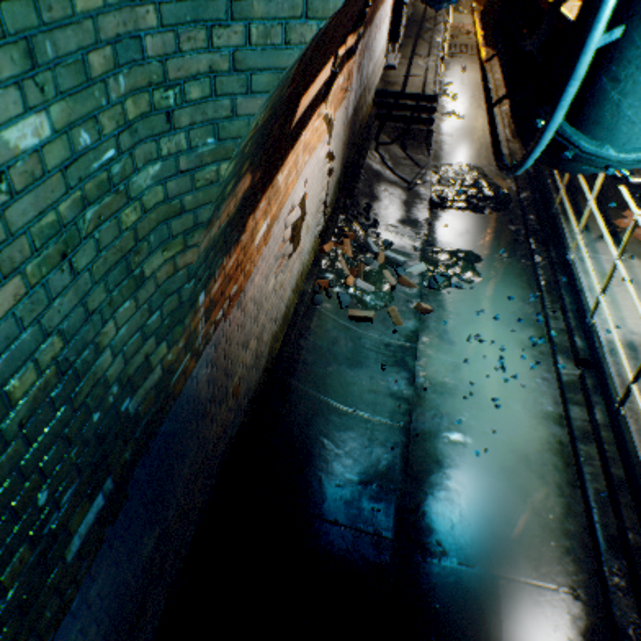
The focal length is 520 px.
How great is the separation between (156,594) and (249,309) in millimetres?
1910

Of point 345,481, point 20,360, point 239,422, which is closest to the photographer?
point 20,360

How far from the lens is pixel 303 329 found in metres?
6.09

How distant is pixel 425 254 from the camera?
8.27 meters

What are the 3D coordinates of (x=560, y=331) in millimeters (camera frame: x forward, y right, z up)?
(6833, 3053, -107)

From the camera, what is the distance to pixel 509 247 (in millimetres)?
8537

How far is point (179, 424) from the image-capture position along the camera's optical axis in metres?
2.95

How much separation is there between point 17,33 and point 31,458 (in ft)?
4.12

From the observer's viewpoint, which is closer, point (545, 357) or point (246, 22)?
point (246, 22)

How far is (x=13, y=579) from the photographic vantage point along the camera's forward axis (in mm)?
1720

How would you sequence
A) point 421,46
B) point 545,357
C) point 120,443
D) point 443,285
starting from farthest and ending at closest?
1. point 421,46
2. point 443,285
3. point 545,357
4. point 120,443

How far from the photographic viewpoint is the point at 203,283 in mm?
2741

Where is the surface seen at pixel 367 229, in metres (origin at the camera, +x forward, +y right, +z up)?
(8.14, 0.72, 1.45)

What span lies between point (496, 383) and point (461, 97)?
1094 cm

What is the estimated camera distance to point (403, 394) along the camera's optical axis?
5.89m

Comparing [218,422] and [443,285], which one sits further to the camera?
[443,285]

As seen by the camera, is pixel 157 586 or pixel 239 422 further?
pixel 239 422

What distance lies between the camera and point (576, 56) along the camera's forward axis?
1.37 m

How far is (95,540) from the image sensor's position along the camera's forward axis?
2228mm

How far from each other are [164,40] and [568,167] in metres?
1.57

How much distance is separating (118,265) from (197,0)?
3.32 ft

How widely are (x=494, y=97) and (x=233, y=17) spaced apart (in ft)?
48.1

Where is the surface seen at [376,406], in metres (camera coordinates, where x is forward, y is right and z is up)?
(5.73, 0.59, -0.90)
